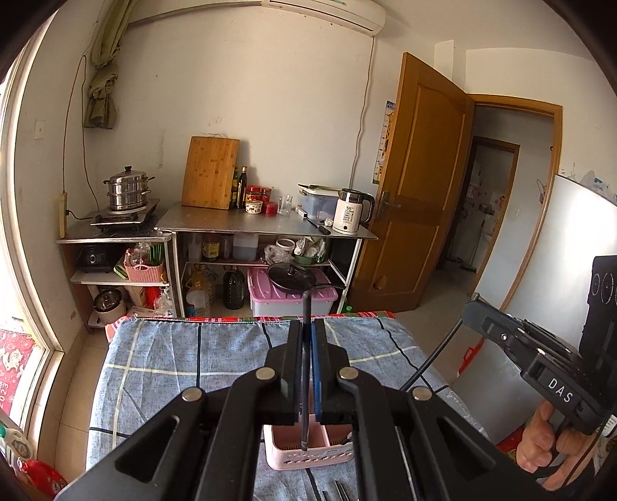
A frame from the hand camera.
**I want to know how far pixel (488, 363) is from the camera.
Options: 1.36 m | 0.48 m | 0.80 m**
0.80 m

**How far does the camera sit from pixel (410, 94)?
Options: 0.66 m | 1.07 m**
1.07 m

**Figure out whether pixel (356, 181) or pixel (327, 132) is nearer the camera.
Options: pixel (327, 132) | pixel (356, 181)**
pixel (327, 132)

